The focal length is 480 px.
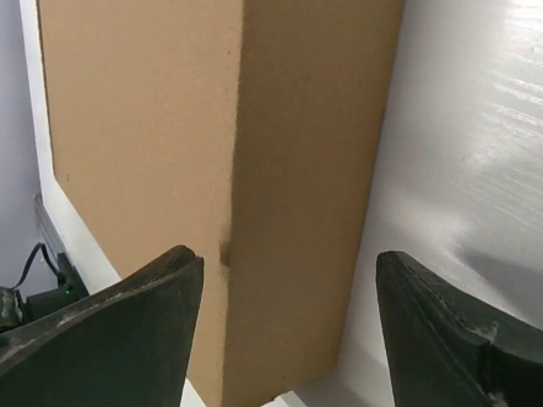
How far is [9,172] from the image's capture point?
0.851 metres

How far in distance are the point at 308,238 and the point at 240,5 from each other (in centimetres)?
8.3

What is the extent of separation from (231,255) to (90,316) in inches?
2.92

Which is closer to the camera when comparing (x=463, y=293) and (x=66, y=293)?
(x=463, y=293)

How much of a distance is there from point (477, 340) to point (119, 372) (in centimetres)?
5.9

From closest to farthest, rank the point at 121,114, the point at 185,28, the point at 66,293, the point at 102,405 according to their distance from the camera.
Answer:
1. the point at 102,405
2. the point at 185,28
3. the point at 121,114
4. the point at 66,293

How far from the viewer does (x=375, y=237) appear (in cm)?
18.3

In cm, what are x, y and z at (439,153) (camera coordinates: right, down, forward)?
(5.4, -1.6, 15.3)

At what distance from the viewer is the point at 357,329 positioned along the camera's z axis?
20.3 cm

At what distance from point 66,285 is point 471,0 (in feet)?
2.244

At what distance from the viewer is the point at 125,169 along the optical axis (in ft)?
0.768

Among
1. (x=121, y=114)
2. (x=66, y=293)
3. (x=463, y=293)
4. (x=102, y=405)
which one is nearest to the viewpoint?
(x=102, y=405)

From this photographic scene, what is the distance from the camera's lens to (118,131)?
23.2 cm

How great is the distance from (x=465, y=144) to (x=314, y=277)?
7.5 centimetres

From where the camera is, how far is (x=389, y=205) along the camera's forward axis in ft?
0.573

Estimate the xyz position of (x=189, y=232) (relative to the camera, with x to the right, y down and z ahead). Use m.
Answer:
(-0.030, 0.011, 0.182)

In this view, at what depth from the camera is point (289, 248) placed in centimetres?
17.1

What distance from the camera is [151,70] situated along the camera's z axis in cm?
18.6

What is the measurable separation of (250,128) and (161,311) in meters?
0.061

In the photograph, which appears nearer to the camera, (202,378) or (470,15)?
(470,15)

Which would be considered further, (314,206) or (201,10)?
(314,206)

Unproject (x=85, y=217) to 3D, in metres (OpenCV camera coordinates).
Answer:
(-0.120, 0.009, 0.321)

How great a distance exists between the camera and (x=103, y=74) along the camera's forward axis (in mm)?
236
